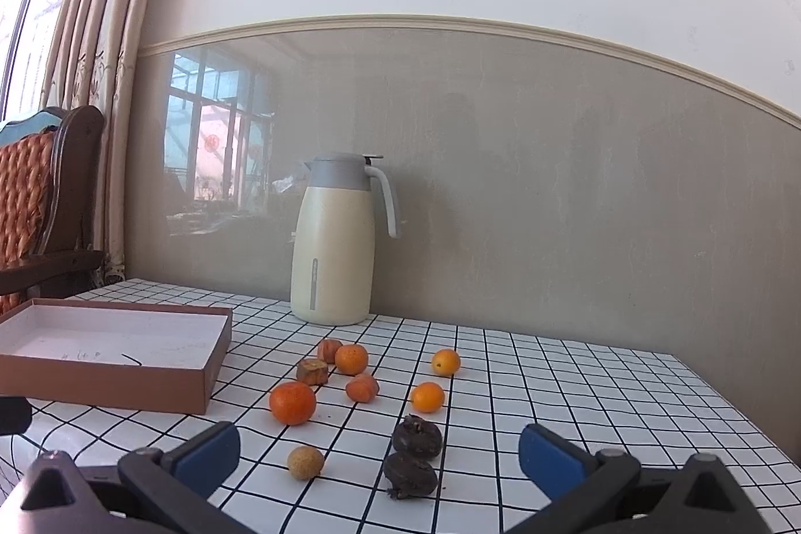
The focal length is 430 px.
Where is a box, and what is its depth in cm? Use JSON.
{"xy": [130, 337], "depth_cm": 52.0}
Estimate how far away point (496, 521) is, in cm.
27.3
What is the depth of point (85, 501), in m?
0.059
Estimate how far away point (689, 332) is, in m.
0.685
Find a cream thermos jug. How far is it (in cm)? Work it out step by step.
Location: (335, 230)
Edges: (337, 325), (356, 154)
Apparent span = √((356 − 337)² + (325 − 154)²) = 172 px
Real span ≈ 26.7 cm
Distance = focal length × real span ÷ apparent span = 430 × 26.7 ÷ 172 = 66.8 cm
